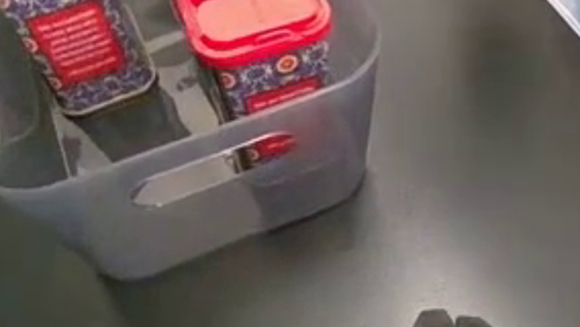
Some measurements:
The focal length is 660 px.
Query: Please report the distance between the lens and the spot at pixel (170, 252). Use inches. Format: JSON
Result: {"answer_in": 10.9}
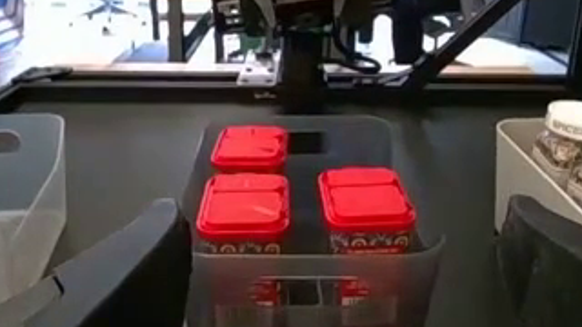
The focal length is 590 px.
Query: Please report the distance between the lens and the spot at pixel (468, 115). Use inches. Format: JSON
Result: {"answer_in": 23.6}
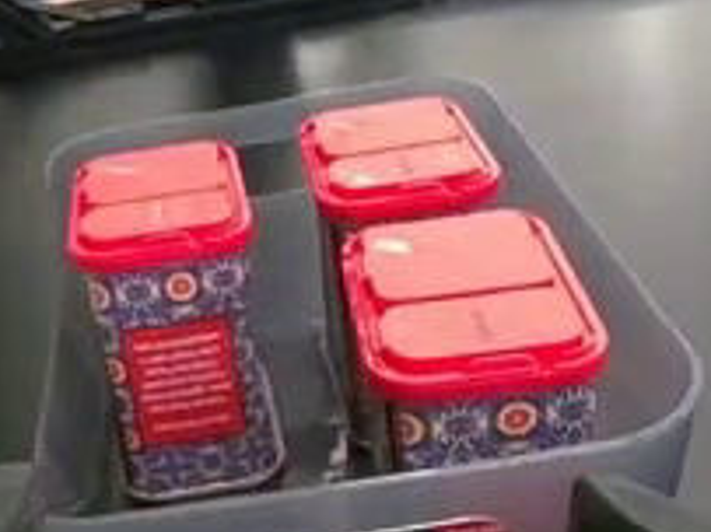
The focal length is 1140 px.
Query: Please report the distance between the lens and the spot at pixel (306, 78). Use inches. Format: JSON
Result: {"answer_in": 26.3}
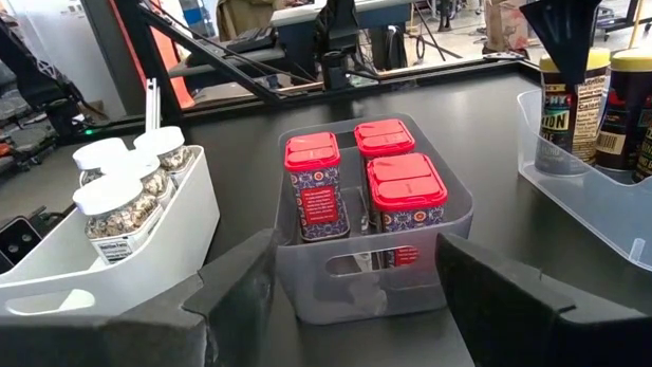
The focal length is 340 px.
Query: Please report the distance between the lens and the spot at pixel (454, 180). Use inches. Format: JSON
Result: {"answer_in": 9.6}
